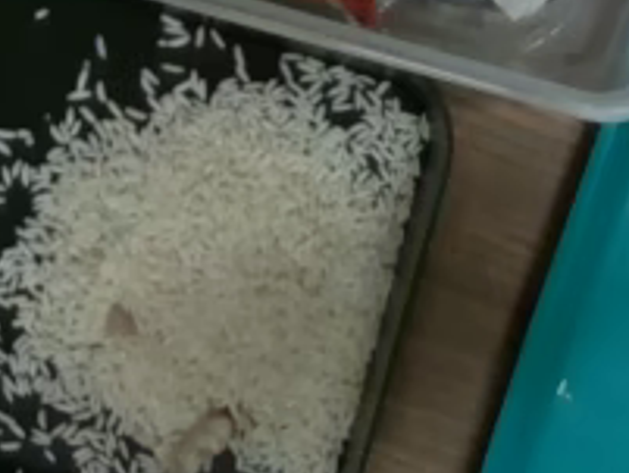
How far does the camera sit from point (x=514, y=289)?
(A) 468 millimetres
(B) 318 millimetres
B
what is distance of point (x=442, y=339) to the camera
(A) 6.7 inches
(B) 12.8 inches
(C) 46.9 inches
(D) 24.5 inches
B
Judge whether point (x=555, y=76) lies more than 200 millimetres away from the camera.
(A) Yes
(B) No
A
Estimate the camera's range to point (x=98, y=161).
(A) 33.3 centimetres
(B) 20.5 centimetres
A
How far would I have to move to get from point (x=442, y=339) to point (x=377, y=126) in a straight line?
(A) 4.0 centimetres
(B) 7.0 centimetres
B
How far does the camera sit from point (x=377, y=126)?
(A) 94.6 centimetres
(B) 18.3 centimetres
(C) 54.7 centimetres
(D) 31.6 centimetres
D
